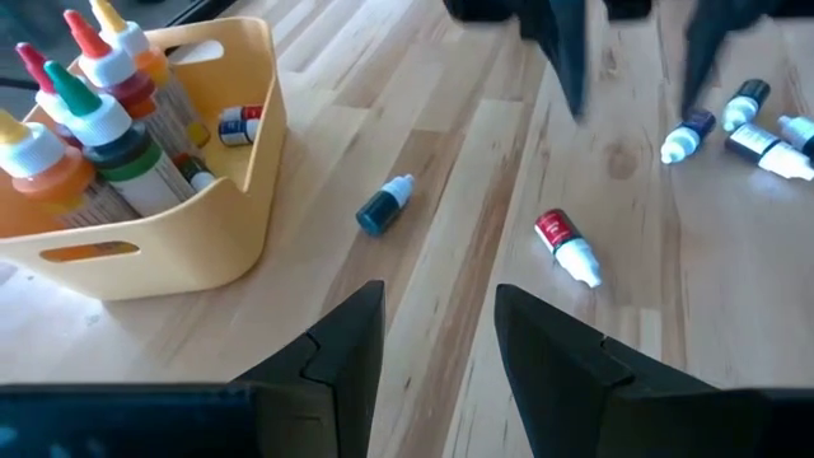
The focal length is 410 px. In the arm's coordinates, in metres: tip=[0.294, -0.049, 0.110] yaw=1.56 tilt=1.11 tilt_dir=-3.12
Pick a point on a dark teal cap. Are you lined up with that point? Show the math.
Dark teal cap: at (87, 92)
Going straight down, the gripper lands at: (448, 438)
Gap right in the picture ~ -0.176 m
Gap up in the picture ~ 0.134 m
Picture right, in the arm's axes = (cos(yaw), sin(yaw)) = (cos(1.56), sin(1.56)) = (0.011, 1.000)
Picture up, in the arm's axes = (-sin(yaw), cos(yaw)) = (-1.000, 0.011)
Move = gap right * picture right + gap up * picture up = -0.176 * (0.011, 1.000) + 0.134 * (-1.000, 0.011) = (-0.136, -0.175) m
New position = tip + move = (0.294, -0.049) + (-0.136, -0.175) = (0.158, -0.224) m
Distance to move = sqrt((-0.136)**2 + (-0.175)**2) = 0.222 m
Lined up (within 0.02 m)? 0.222 >= 0.02, so no
